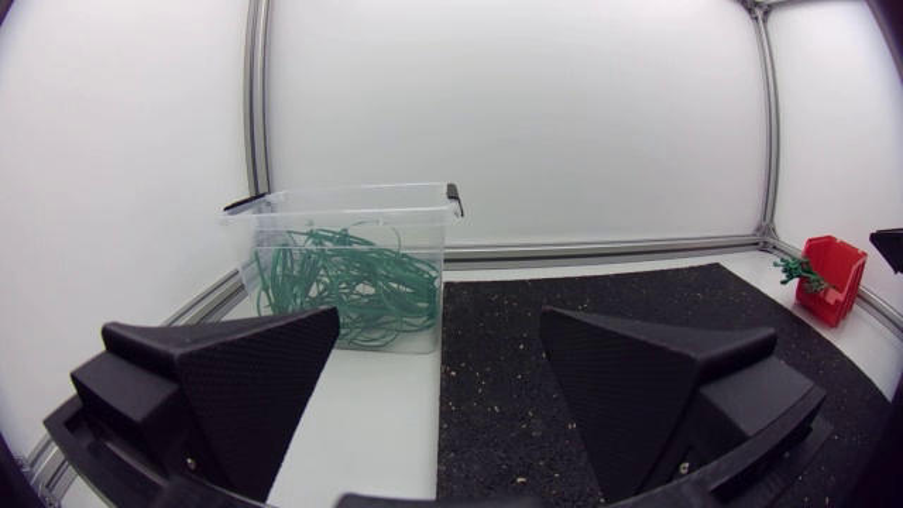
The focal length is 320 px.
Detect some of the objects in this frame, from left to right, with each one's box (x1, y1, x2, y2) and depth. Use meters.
clear plastic bin: [222, 183, 463, 353], 0.309 m
green cable: [254, 229, 439, 347], 0.327 m
black rubber mat: [437, 264, 889, 507], 0.226 m

